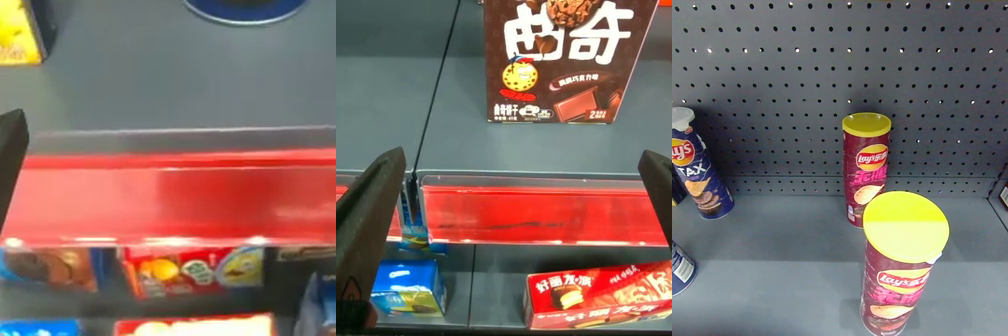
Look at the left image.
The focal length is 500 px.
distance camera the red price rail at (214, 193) About 19.2 cm.
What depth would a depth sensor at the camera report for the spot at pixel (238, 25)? About 22.1 cm.
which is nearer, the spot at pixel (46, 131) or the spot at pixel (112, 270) The spot at pixel (46, 131).
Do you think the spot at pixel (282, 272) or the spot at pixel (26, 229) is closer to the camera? The spot at pixel (26, 229).
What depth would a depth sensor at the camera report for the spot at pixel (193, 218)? About 19.8 cm.
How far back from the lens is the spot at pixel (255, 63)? About 20.9 cm.
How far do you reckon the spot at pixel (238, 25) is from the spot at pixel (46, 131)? About 9.6 cm.
